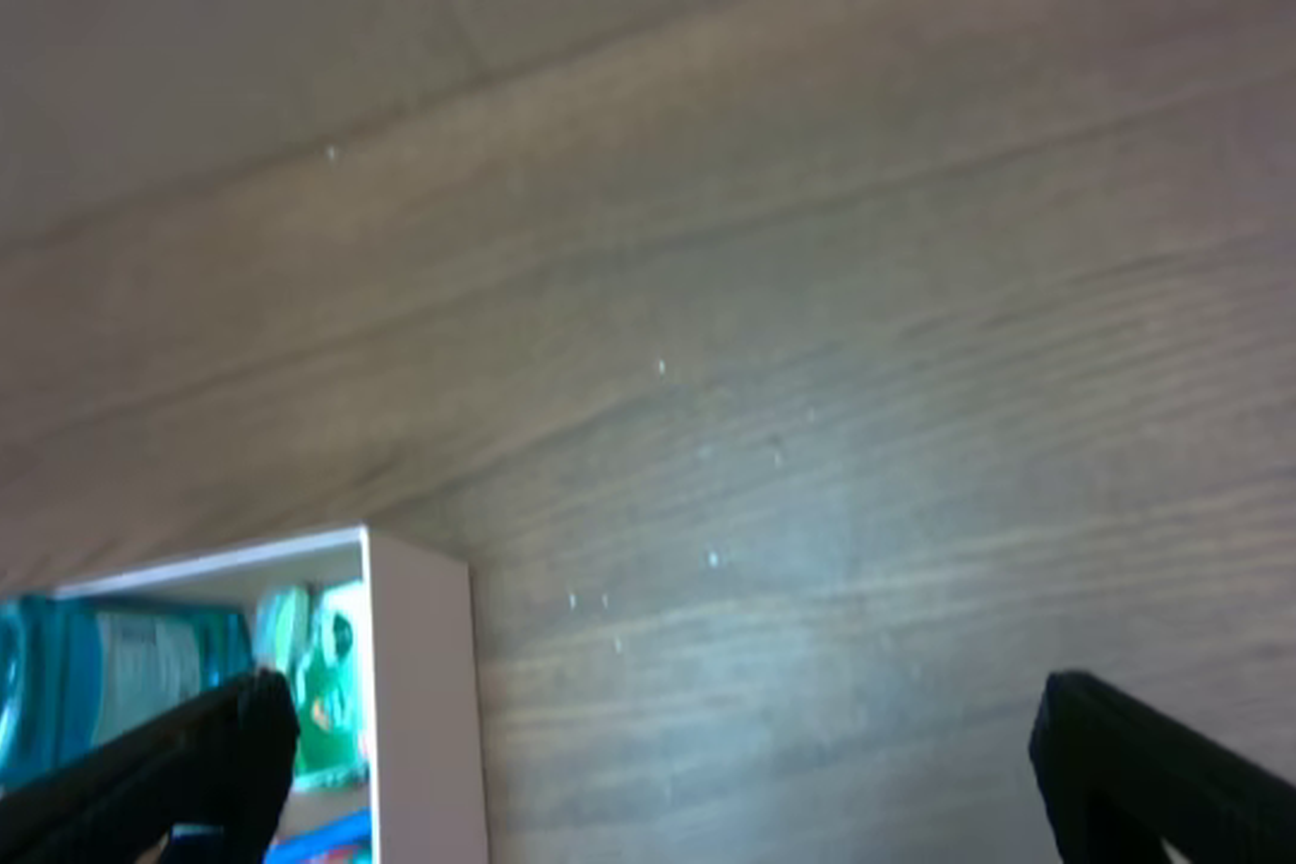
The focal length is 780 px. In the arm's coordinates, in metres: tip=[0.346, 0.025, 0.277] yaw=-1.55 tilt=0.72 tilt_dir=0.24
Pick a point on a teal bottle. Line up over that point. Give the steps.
Teal bottle: at (70, 668)
Going straight down, the gripper lands at: (770, 666)
Gap right in the picture ≈ -0.285 m
Gap up in the picture ≈ -0.002 m
Picture right, in the arm's axes = (cos(yaw), sin(yaw)) = (cos(-1.55), sin(-1.55)) = (0.021, -1.000)
Picture up, in the arm's axes = (-sin(yaw), cos(yaw)) = (1.000, 0.021)
Move = gap right · picture right + gap up · picture up = -0.285 · (0.021, -1.000) + (-0.002) · (1.000, 0.021) = (-0.008, 0.285) m
Goal = tip + move = (0.346, 0.025) + (-0.008, 0.285) = (0.338, 0.310) m
Length of the move = √((-0.008)² + 0.285²) = 0.285 m
Lined up already (within 0.02 m)? 0.285 ≥ 0.02, so no
